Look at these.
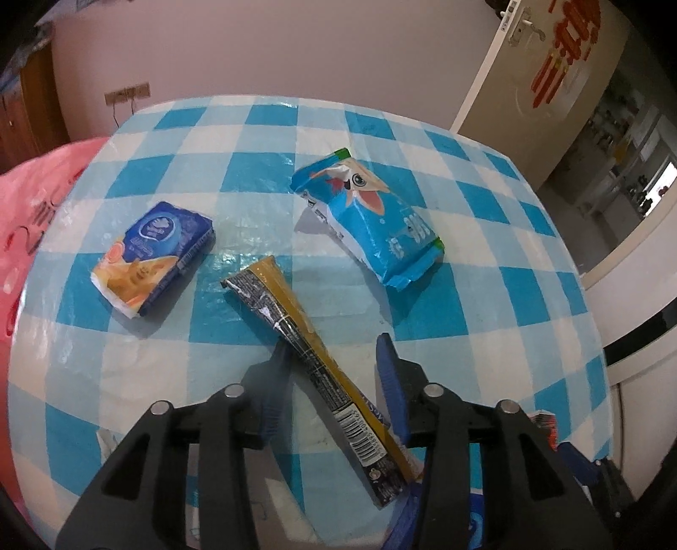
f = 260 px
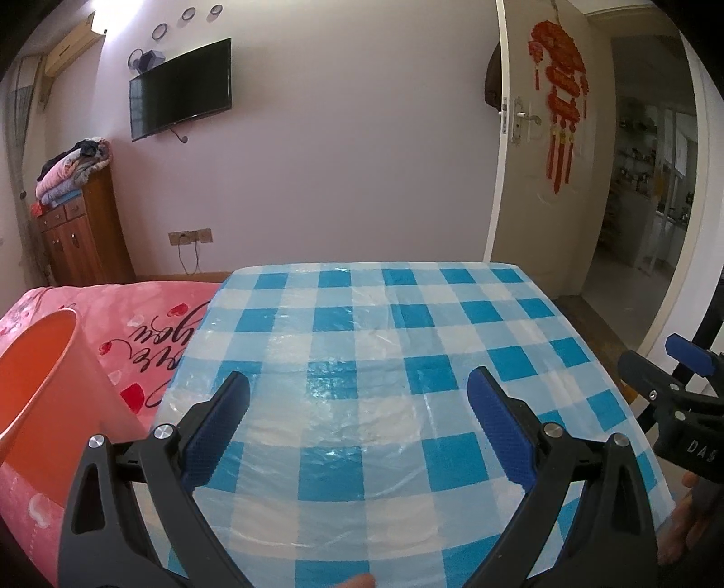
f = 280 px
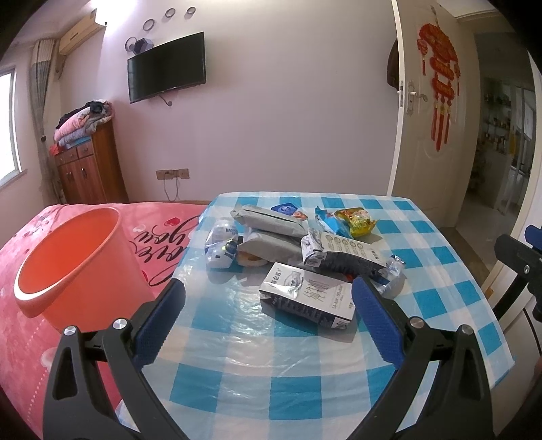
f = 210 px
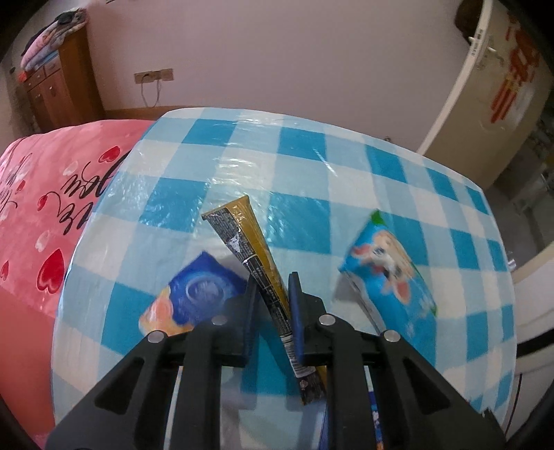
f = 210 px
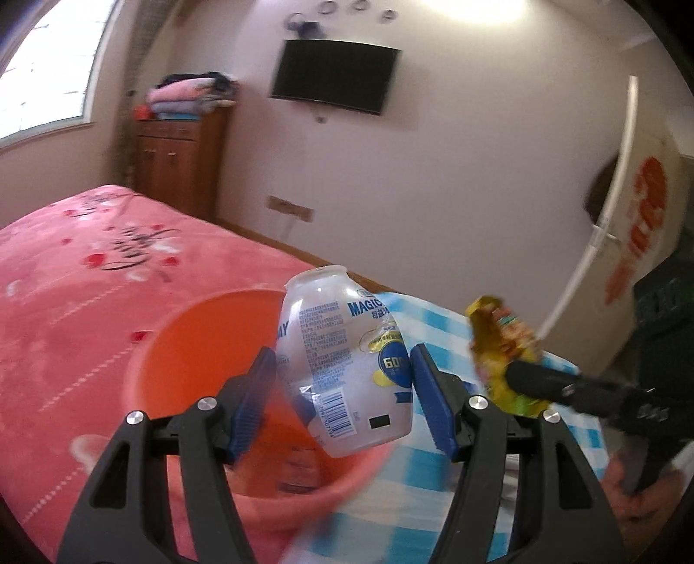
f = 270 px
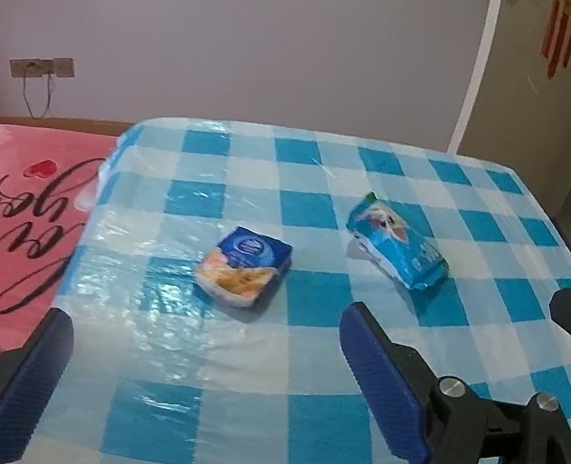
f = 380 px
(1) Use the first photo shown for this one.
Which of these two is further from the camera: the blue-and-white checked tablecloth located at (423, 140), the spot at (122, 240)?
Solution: blue-and-white checked tablecloth located at (423, 140)
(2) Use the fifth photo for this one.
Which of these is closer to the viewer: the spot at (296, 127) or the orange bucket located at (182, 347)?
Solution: orange bucket located at (182, 347)
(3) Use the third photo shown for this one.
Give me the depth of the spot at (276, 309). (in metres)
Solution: 0.269
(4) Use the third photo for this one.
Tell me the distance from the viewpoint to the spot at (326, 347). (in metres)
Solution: 0.214
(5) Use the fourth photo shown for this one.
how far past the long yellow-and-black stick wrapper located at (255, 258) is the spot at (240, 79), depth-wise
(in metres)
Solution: 0.920
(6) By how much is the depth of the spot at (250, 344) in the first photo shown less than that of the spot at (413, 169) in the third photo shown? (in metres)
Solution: 0.903
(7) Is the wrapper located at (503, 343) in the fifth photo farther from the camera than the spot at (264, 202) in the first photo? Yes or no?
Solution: no
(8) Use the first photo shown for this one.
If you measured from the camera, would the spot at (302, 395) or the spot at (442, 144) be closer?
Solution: spot at (302, 395)
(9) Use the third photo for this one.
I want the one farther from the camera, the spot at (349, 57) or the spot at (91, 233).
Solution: spot at (349, 57)
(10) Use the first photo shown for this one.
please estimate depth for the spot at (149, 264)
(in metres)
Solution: 0.118
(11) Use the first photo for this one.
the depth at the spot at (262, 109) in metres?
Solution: 0.247
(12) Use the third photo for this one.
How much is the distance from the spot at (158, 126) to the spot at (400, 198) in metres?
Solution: 1.738
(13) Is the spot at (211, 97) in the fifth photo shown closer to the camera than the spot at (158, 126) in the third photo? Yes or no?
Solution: yes
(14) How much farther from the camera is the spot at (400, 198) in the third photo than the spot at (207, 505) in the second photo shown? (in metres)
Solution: 0.385
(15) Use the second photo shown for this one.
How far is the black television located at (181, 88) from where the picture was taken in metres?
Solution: 0.923
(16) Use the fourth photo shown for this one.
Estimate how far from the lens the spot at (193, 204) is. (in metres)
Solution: 0.176
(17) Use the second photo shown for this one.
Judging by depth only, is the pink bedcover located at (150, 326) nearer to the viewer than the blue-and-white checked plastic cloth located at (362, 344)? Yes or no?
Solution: no
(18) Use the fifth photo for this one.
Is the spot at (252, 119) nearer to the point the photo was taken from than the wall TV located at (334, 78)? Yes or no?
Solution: no
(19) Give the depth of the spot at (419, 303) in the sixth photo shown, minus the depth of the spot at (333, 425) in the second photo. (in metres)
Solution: 0.064
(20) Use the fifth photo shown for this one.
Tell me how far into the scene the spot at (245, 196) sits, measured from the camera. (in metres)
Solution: 1.756
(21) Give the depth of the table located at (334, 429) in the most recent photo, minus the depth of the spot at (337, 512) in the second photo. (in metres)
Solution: 0.048
